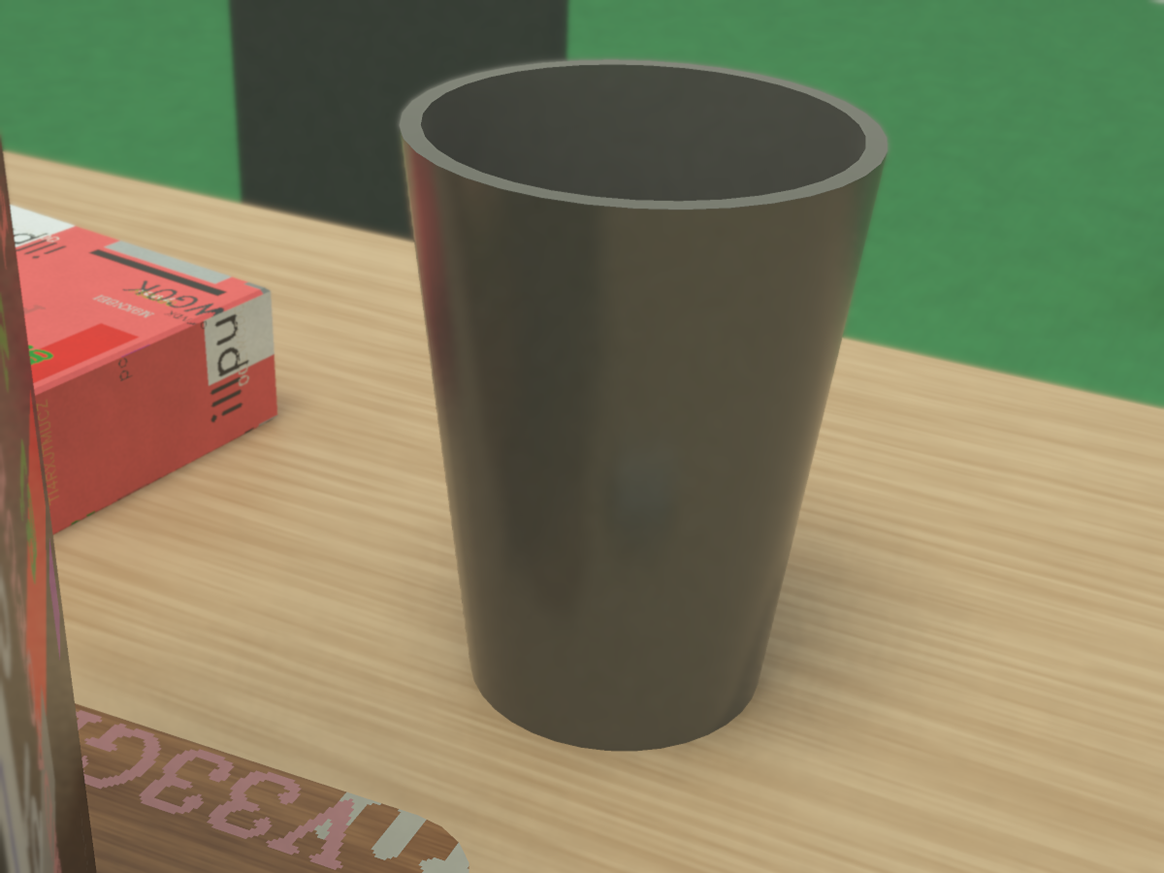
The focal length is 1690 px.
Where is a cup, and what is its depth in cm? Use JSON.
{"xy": [630, 371], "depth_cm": 21.8}
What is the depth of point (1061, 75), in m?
3.633
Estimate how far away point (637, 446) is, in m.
0.225
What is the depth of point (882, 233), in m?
2.742
